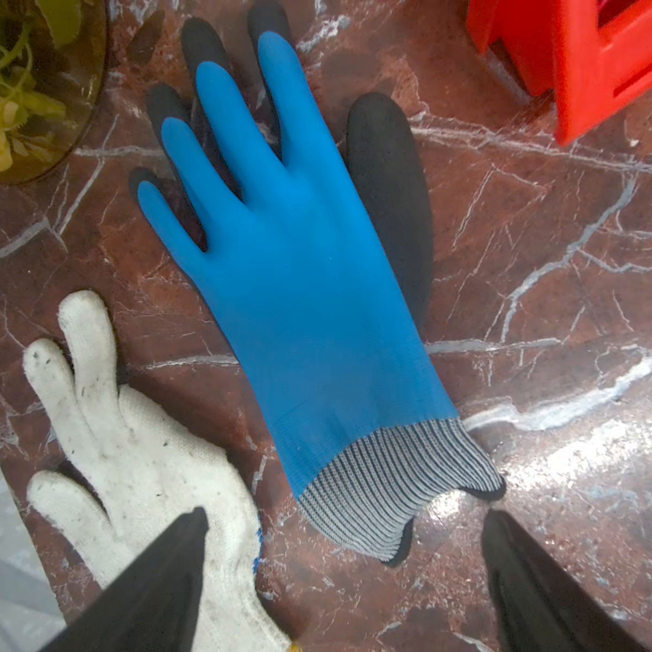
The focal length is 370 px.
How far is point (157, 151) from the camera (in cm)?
19.1
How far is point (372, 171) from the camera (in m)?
0.155
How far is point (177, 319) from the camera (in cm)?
19.8
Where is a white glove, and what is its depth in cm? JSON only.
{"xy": [138, 452], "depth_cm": 19.0}
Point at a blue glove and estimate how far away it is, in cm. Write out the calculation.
Position in the image: (302, 271)
Opposite edges: (196, 85), (409, 522)
Span in pixels = sqrt((409 - 196)^2 + (522 - 85)^2) = 486 px
Real span ≈ 19.0 cm
Distance from the camera = focal length * real span / span in pixels = 370 * 19.0 / 486 = 14.5 cm
